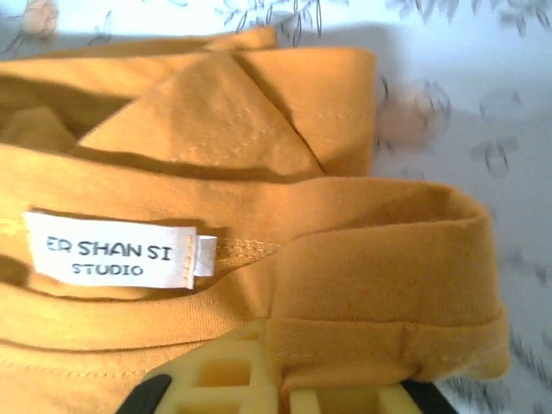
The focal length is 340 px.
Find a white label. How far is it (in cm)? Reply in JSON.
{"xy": [113, 248], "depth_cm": 8.1}
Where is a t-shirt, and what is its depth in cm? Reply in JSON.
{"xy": [260, 208], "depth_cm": 8.4}
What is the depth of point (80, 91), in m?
0.10
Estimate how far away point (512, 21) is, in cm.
8.0
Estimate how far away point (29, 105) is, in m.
0.10
